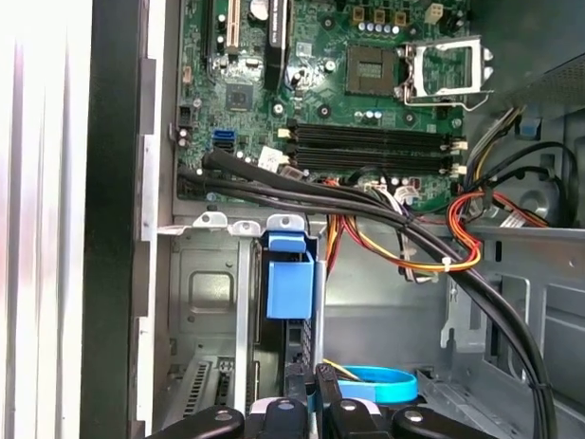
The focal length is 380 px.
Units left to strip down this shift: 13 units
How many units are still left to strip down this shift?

13 units

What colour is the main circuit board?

Green

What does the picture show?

The inside of an opened desktop computer case, with a motherboard, memory slots, bundled cables and drive bays, and black gripper parts at the bottom edge.

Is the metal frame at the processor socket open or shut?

It's open, swung away to the side of the socket.

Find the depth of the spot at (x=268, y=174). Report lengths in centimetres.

24.1 centimetres

